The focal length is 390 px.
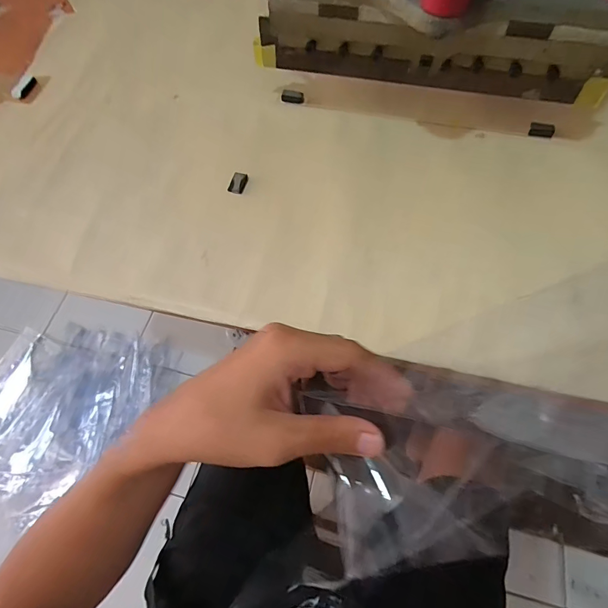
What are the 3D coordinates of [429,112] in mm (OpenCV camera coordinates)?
(134, -204, 412)

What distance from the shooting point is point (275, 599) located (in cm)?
39.4

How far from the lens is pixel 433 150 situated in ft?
1.219

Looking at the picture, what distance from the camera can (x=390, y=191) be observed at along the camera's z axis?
34.4cm

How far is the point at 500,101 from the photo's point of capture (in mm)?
422

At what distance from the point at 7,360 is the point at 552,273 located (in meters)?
1.434

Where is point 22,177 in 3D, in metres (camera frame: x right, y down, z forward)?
(-0.272, -0.123, 0.373)

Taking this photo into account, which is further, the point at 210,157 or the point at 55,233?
the point at 210,157

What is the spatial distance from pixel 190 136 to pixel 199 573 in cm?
46.7

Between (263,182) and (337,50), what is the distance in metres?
0.133

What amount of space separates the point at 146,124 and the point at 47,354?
1.063 m

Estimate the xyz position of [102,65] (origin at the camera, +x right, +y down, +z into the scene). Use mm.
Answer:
(-240, -284, 460)

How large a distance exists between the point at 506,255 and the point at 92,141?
0.405m

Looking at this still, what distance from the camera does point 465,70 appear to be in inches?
12.92

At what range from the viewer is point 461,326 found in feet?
0.952

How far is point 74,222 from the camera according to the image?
13.57 inches

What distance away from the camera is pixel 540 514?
92.8 cm

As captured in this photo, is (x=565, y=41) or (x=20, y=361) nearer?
(x=565, y=41)

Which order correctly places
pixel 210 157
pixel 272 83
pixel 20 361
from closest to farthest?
1. pixel 210 157
2. pixel 272 83
3. pixel 20 361

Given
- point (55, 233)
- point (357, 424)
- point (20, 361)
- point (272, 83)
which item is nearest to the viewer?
point (357, 424)

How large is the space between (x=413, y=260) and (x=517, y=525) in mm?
929

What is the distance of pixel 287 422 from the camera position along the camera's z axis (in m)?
0.195

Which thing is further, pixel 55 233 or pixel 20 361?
pixel 20 361
